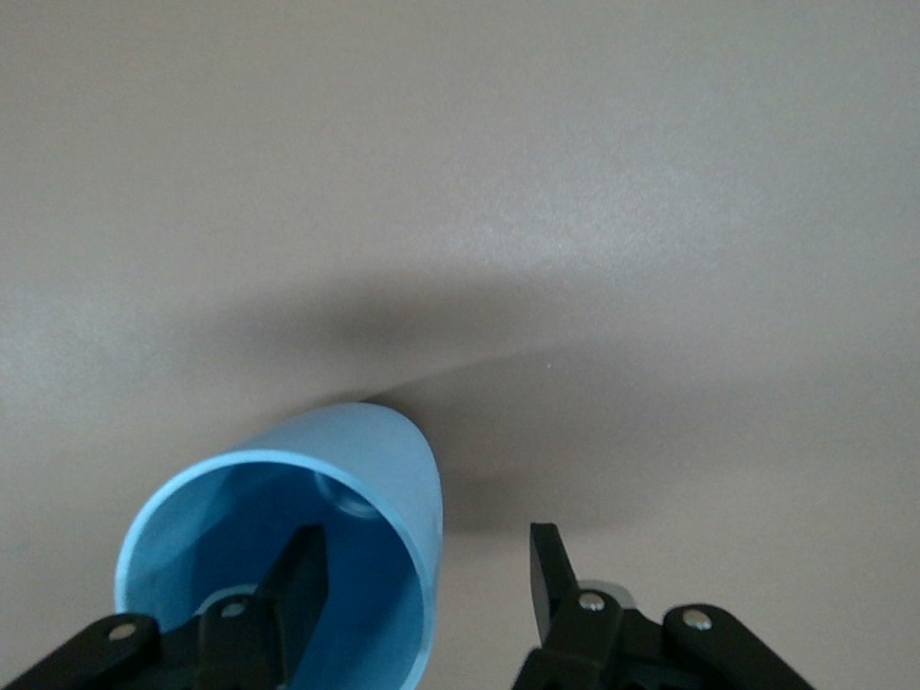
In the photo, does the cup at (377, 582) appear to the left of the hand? Yes.
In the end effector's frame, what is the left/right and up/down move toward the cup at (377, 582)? Aligning the claw with the cup at (377, 582) in the end effector's frame takes 2.0 cm left and 3.0 cm down.
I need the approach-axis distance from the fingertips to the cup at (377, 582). Counting only the direction the gripper points, the cup at (377, 582) is ahead of the jaw tips by 3.4 cm.
